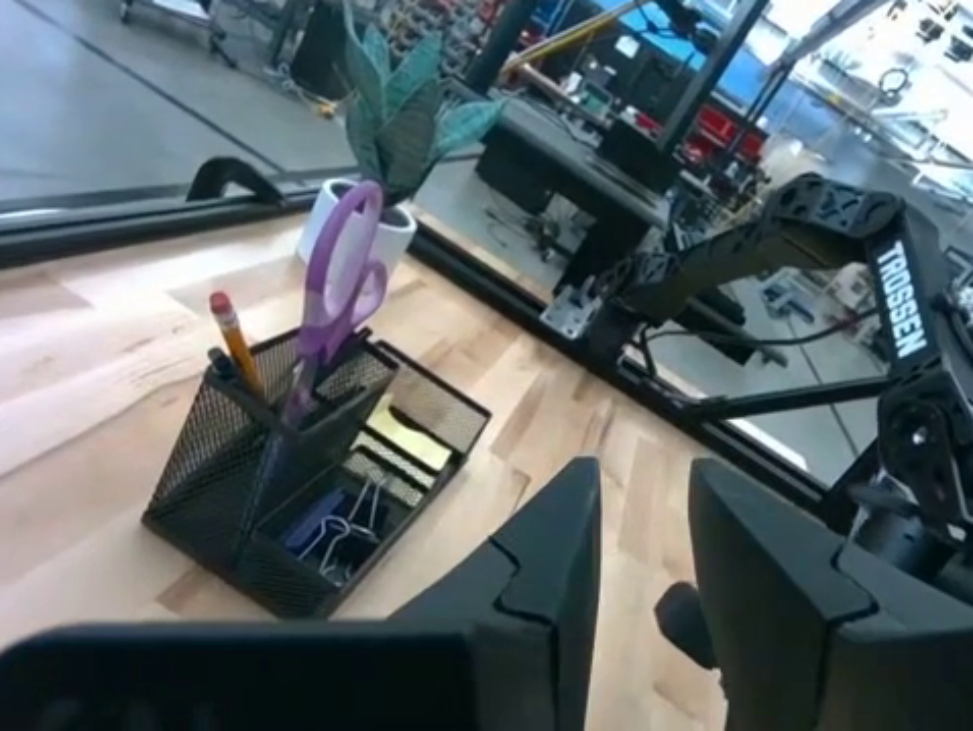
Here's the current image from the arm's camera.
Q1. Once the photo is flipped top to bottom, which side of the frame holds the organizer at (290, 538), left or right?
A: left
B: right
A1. A: left

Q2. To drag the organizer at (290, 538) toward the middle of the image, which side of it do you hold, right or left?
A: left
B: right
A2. B: right

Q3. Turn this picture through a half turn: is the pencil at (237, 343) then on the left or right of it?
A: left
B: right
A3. B: right

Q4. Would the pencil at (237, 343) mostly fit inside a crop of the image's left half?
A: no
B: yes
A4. B: yes

